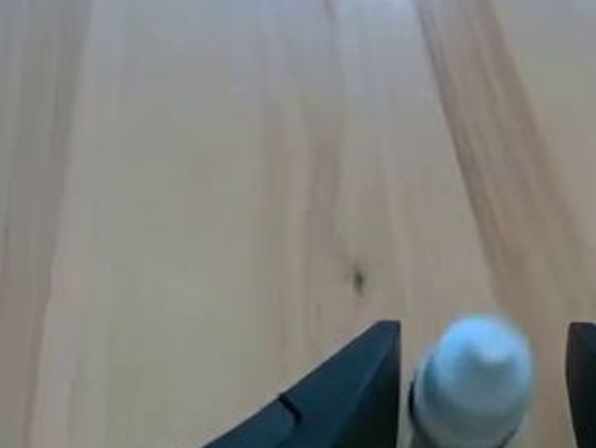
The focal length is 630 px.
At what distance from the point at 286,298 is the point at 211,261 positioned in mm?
19

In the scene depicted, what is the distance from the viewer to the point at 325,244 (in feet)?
0.47

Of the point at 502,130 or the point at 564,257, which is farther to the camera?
the point at 502,130

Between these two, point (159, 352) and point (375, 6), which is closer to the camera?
point (159, 352)

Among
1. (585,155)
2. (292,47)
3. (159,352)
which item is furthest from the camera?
(292,47)

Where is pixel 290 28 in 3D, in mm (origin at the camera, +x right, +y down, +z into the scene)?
(-1, -57, 186)

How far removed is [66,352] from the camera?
0.14 m

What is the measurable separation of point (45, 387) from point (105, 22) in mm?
106

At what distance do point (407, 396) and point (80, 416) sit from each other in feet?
0.21

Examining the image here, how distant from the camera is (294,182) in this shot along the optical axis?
0.15 metres

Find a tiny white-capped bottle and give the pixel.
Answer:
(471,392)

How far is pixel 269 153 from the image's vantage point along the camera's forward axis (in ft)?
0.53

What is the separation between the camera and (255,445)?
0.07 m

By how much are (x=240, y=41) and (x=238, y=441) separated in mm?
139

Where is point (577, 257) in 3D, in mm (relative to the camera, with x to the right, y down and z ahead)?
(66, 8, 138)

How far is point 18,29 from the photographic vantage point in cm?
19.1

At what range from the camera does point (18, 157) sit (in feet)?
0.54

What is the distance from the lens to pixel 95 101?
6.85 inches
